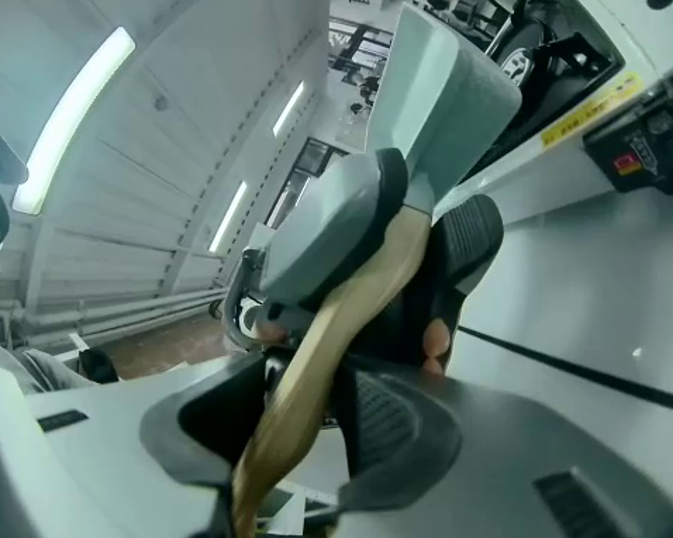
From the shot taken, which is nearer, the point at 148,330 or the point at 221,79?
the point at 221,79

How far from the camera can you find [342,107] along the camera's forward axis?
140.98 inches

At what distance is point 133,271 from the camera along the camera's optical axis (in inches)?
68.36

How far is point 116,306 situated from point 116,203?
0.951 m

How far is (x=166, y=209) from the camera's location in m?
1.901

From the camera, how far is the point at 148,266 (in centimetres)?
197.7

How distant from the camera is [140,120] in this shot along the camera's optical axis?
1.050m

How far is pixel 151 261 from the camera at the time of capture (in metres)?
1.986

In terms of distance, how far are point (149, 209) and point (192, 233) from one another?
31.25 inches

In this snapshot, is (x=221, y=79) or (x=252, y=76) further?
(x=252, y=76)

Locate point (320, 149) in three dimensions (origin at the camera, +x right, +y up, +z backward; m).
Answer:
(-0.278, 2.472, -4.038)

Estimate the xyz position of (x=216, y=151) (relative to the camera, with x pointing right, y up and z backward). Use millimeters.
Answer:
(-1541, 1548, -2257)

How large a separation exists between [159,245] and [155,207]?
53.7 centimetres

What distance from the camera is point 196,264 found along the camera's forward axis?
290.1 centimetres

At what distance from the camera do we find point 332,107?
11.788 ft

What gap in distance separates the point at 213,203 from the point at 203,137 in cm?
92.9

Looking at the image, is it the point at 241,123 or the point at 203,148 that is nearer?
the point at 203,148
